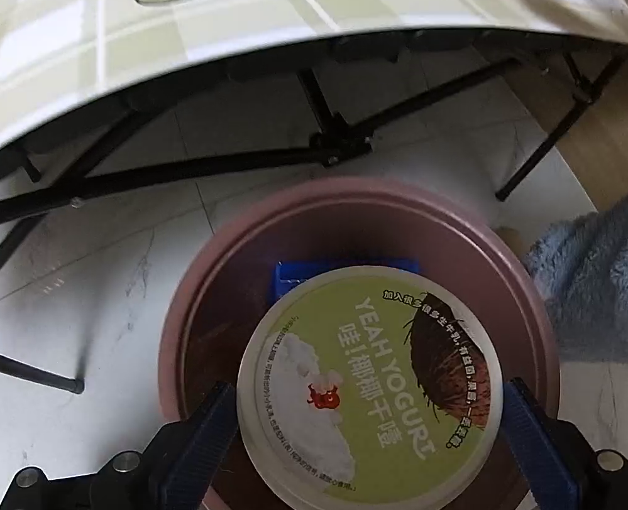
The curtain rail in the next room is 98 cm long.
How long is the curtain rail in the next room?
The curtain rail is 98 cm long.
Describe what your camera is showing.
My gripper is holding a round yogurt tub over a pinkish bin that stands on a tiled floor beside a cloth-covered table.
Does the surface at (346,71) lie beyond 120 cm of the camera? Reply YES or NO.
NO
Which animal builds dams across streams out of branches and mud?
The beaver
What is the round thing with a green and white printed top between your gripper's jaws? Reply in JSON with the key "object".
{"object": "yogurt tub"}
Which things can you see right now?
I can see a yogurt tub, a pinkish bin with something blue inside, a table with a checked cloth, black table legs, a tiled floor and some fuzzy grey-blue fabric.
